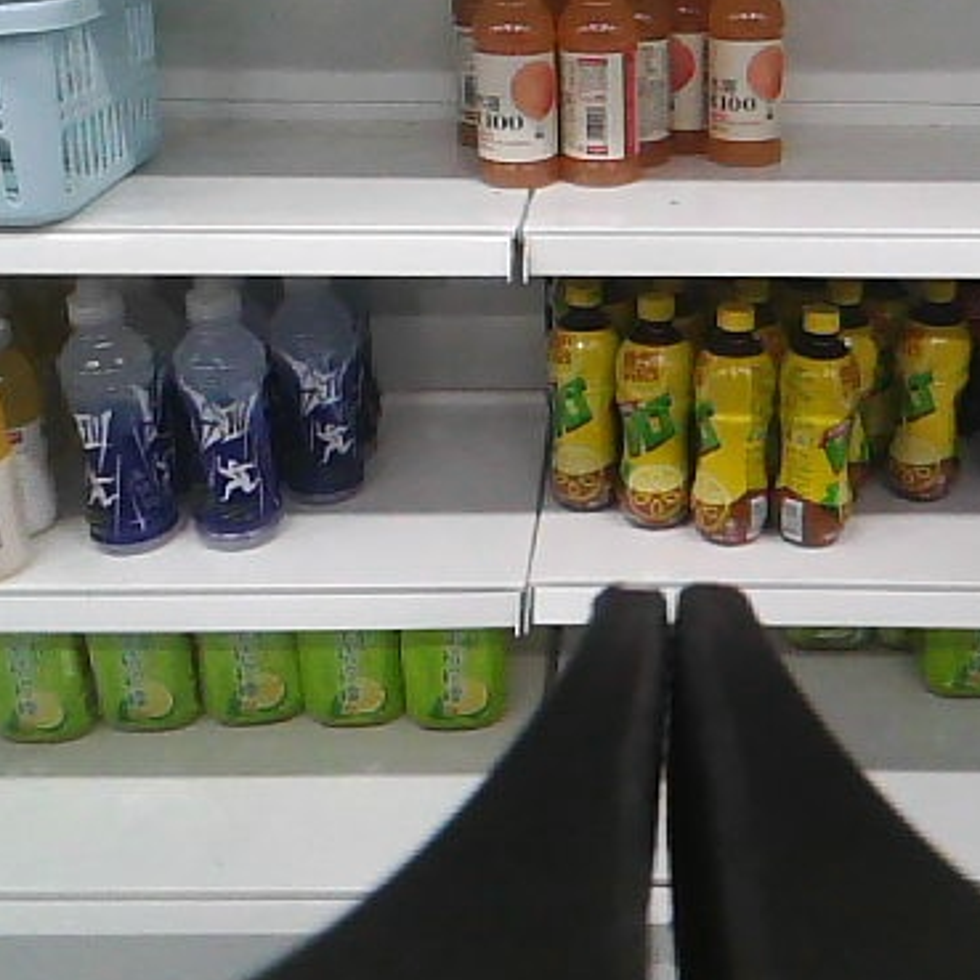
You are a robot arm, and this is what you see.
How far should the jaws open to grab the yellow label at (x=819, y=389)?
approximately 56 millimeters
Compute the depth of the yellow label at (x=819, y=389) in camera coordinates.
approximately 1048 millimeters
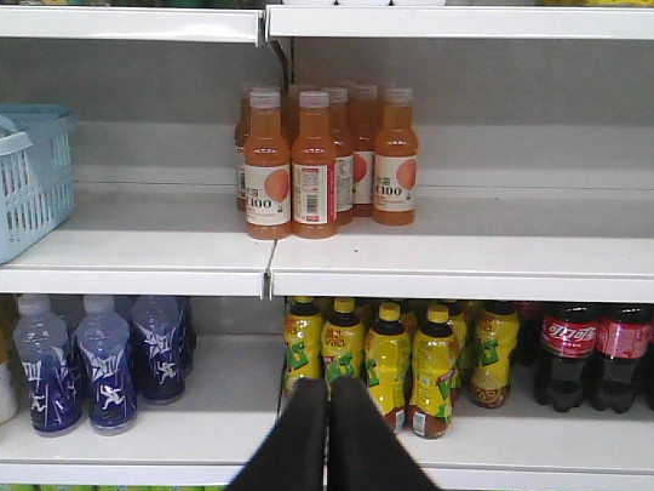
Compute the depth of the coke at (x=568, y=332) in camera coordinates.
approximately 919 millimeters
